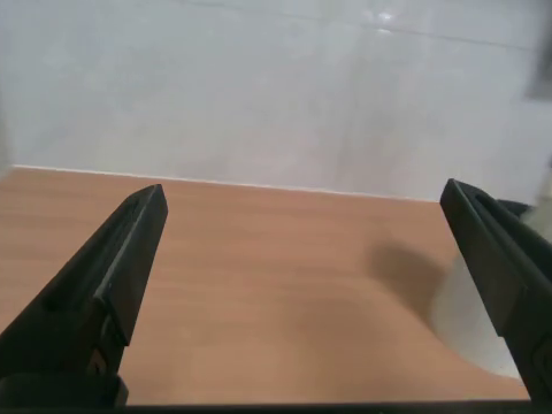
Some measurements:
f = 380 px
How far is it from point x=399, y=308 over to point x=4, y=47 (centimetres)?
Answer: About 93.7cm
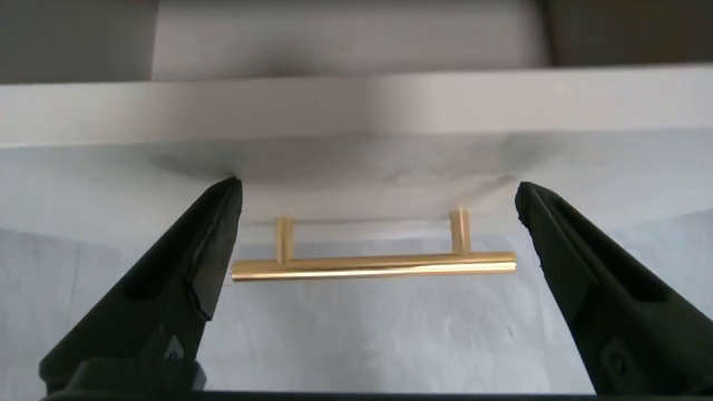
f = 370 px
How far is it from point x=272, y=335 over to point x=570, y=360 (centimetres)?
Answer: About 46.2cm
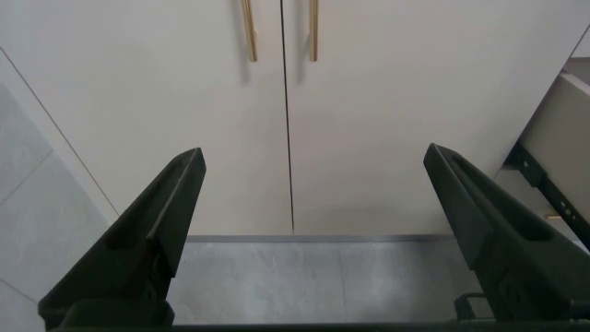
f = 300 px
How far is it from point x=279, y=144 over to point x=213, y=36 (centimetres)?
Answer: About 21.8cm
